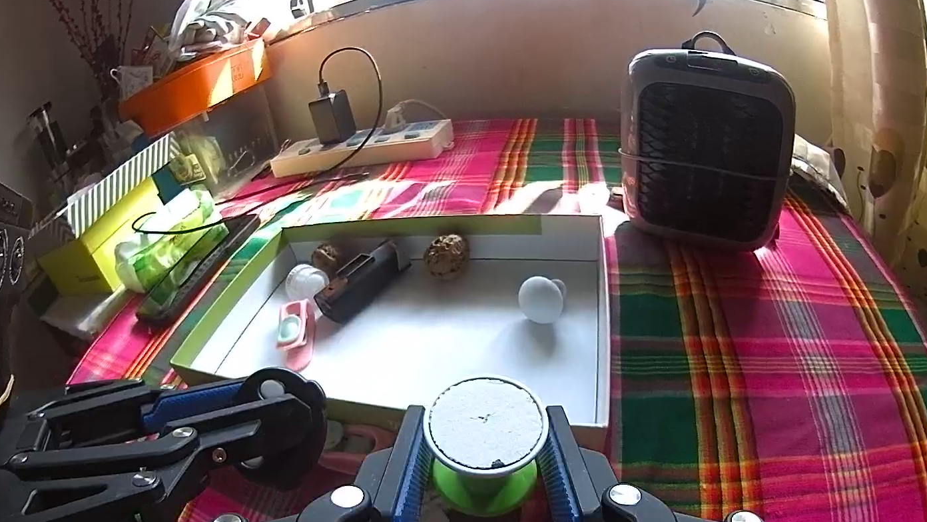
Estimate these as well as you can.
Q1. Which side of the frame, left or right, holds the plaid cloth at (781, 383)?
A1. Right.

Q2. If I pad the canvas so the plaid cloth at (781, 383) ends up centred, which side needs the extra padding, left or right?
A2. Right.

